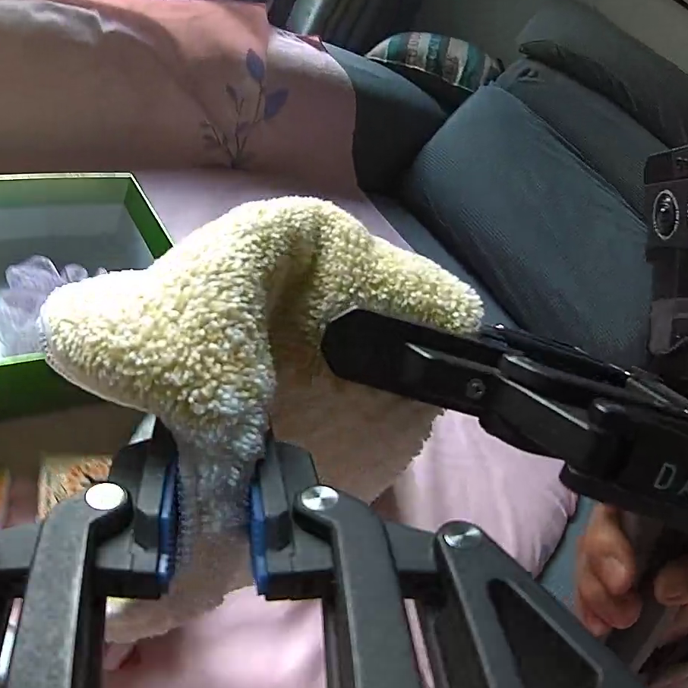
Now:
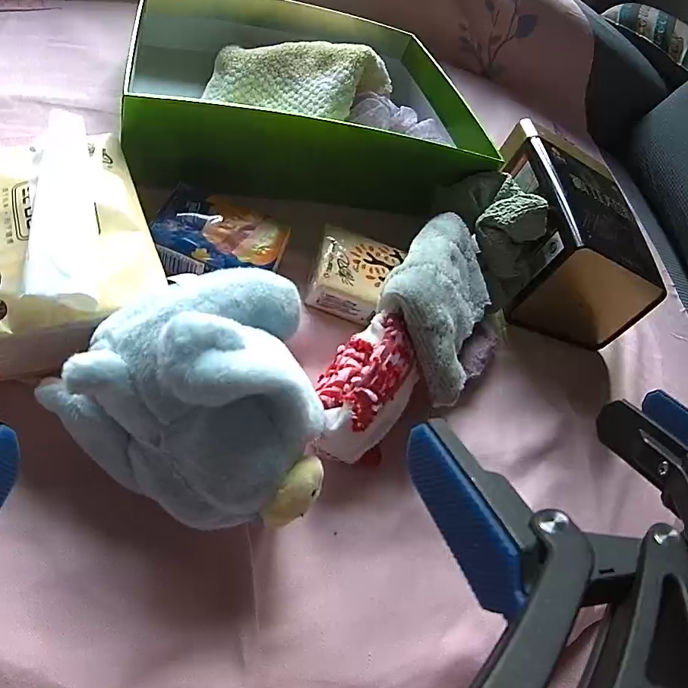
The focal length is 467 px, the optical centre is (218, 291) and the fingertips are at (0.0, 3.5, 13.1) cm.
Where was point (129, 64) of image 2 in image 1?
out of view
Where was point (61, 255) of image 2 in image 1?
out of view
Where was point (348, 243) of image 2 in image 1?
[65, 467]
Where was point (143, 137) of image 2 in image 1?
out of view
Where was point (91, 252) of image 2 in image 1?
out of view
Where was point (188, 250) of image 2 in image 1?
out of view
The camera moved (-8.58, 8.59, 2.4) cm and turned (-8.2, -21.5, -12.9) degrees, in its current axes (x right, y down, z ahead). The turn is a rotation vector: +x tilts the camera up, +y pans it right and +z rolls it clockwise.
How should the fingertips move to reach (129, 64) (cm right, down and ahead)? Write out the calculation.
Match in image 1: out of view, so can't triangulate
Depth ≈ 25.3 cm
Right of the camera ≈ -5.3 cm
Down from the camera ≈ -13.7 cm
Offset = (right, down, depth) - fingertips = (-5.3, -13.7, 25.3) - (0.0, 3.5, 13.1) = (-5.3, -17.2, 12.2) cm
Between the fingers? no
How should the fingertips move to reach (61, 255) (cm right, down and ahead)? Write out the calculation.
Match in image 1: out of view, so can't triangulate
Depth ≈ 17.9 cm
Right of the camera ≈ -6.3 cm
Down from the camera ≈ -1.4 cm
Offset = (right, down, depth) - fingertips = (-6.3, -1.4, 17.9) - (0.0, 3.5, 13.1) = (-6.3, -4.9, 4.8) cm
Between the fingers? no
